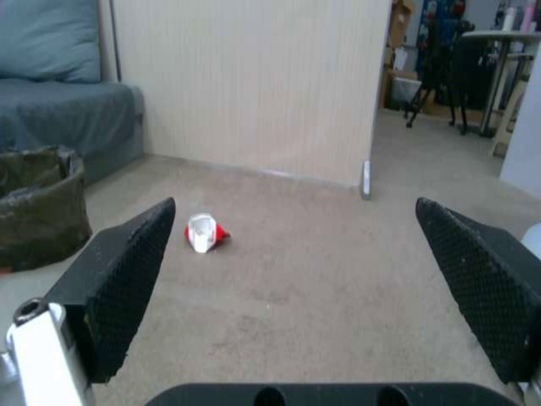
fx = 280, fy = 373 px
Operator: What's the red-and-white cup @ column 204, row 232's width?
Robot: 10.2 cm.
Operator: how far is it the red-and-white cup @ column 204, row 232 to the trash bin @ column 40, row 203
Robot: 42.9 cm.
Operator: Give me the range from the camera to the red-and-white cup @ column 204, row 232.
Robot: 84.9 cm.
